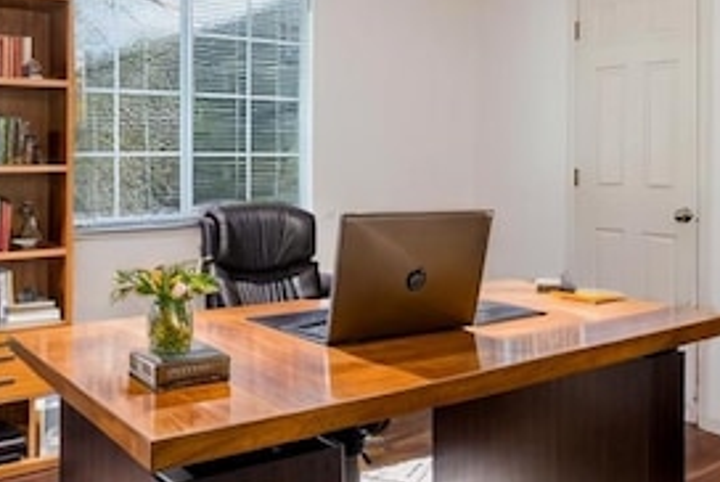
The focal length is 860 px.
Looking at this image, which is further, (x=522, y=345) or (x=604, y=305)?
(x=604, y=305)

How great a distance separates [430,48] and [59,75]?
206 centimetres

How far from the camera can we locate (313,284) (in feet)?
11.1

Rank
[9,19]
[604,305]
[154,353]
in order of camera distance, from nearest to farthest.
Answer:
[154,353], [604,305], [9,19]

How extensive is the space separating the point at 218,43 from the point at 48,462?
199cm

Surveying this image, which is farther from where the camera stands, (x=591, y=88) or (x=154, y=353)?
(x=591, y=88)

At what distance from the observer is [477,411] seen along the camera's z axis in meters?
2.80

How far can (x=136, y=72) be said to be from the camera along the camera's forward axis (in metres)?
4.04

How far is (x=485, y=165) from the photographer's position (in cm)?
500

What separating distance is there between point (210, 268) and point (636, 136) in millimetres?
2143

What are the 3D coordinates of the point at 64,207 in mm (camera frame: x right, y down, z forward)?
(-1162, -147, 3608)

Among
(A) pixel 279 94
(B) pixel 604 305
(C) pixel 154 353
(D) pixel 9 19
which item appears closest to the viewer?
(C) pixel 154 353

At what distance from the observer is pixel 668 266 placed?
390 cm

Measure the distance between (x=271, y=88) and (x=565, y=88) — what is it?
5.04 feet

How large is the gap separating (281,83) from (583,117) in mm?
1579

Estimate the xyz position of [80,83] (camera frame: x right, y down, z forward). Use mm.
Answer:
(-1212, -707, 3908)

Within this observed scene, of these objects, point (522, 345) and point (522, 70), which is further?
point (522, 70)

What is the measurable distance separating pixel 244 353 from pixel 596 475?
3.46 feet

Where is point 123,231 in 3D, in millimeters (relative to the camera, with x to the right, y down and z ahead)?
(-1031, -56, 3979)

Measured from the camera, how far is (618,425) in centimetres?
225

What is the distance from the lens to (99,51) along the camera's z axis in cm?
395

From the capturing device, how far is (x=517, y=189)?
477 centimetres

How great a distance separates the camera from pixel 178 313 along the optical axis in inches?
69.8
